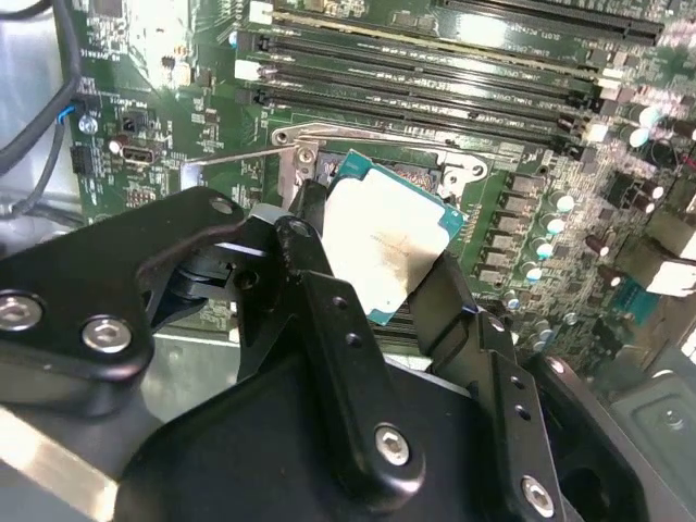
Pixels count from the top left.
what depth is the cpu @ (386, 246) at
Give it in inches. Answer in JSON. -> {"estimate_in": 5.7}
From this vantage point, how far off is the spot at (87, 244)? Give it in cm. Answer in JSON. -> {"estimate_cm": 7.4}
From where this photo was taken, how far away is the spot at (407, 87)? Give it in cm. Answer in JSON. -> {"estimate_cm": 18.7}
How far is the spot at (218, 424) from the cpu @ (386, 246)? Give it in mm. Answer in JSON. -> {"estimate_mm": 93}
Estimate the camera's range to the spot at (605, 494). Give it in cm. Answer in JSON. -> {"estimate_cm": 8.8}
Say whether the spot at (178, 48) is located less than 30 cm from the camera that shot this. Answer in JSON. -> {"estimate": true}
